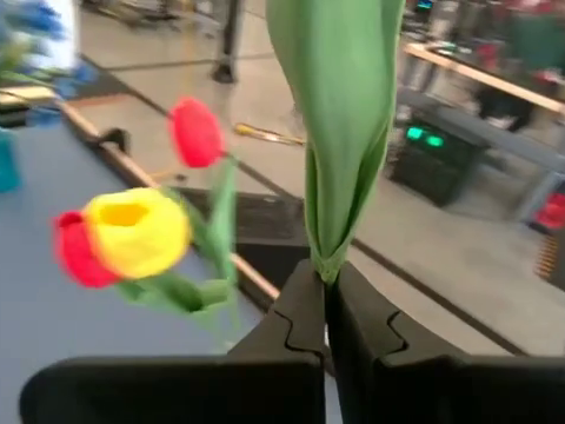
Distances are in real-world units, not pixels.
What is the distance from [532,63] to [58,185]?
2947 mm

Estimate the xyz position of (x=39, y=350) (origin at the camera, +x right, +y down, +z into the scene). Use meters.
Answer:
(-0.266, 0.151, 0.416)

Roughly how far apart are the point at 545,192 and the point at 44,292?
9.335 ft

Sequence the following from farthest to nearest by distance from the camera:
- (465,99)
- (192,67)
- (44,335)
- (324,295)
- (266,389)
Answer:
1. (192,67)
2. (465,99)
3. (44,335)
4. (324,295)
5. (266,389)

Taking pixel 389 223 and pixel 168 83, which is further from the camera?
pixel 168 83

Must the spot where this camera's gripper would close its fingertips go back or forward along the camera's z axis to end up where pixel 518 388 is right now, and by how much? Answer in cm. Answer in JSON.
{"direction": "back", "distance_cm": 7.5}

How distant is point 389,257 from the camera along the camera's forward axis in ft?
6.688

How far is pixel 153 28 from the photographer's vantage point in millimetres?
4299

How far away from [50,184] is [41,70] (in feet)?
0.653

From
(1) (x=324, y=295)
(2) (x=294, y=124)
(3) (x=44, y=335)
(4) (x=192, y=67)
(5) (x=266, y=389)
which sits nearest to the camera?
(5) (x=266, y=389)

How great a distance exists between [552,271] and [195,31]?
4176 millimetres

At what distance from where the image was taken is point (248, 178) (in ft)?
7.724

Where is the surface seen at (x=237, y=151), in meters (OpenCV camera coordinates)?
(-0.306, -0.410, 2.589)

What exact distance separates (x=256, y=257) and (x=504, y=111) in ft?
7.344

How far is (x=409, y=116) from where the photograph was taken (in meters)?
2.648

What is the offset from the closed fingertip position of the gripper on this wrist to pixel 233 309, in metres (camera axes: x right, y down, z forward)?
(-0.079, 0.114, 0.411)

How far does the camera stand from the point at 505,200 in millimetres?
2862

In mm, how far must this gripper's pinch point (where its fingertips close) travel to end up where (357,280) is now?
20

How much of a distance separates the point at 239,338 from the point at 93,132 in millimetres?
518

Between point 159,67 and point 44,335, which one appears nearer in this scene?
point 44,335

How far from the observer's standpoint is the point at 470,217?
2.573 metres

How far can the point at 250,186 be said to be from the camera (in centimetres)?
228.4

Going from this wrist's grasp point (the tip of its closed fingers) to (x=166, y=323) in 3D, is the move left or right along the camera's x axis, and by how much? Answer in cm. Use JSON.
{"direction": "left", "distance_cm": 15.8}

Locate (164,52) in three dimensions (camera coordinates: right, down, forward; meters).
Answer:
(-1.166, -1.571, 3.759)

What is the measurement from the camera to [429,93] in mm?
2653

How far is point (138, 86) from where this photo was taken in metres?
3.034

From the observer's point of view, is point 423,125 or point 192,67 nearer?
point 423,125
